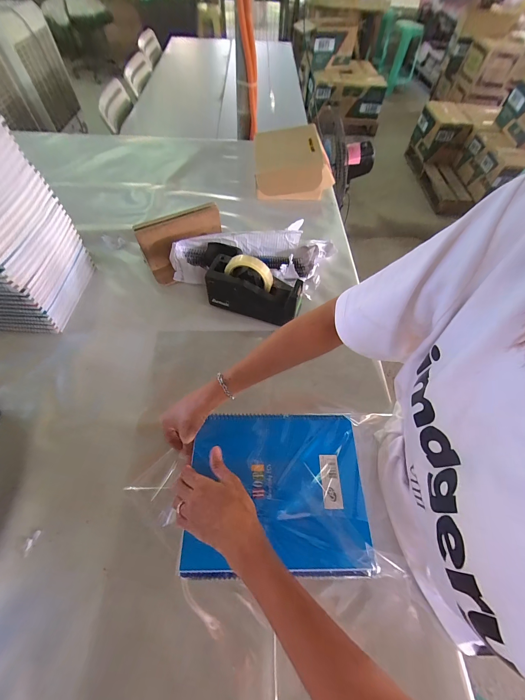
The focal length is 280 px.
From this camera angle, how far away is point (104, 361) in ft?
1.765

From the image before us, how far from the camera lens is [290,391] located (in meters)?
0.545

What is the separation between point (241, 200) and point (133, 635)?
0.940m

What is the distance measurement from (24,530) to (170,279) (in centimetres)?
50.9

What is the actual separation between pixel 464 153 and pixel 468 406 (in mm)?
2569

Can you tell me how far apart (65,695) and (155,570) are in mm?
140

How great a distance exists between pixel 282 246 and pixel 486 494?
605 mm

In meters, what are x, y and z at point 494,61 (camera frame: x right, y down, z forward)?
(1.436, -1.785, 1.709)

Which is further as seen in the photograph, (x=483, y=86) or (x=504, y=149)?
(x=483, y=86)

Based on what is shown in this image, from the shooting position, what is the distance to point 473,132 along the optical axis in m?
1.808

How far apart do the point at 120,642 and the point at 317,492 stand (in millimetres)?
308

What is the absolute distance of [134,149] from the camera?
0.943 metres

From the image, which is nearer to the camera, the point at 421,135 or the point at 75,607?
the point at 75,607

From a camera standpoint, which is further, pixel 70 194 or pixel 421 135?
pixel 421 135

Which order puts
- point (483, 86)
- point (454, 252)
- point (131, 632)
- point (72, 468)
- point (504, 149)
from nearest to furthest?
point (454, 252) < point (131, 632) < point (72, 468) < point (504, 149) < point (483, 86)

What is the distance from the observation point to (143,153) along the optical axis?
936 mm

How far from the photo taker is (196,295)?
63.5 cm

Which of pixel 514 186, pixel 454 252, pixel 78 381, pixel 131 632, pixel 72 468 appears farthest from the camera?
pixel 78 381

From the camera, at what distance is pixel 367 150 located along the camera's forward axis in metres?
1.118

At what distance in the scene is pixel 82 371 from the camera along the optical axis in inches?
20.68

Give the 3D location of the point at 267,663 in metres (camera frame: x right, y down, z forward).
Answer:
(0.006, 0.387, 0.340)

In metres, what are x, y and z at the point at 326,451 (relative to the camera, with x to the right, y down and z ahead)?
(0.098, 0.157, 0.425)

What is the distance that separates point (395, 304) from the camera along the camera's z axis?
0.283 m
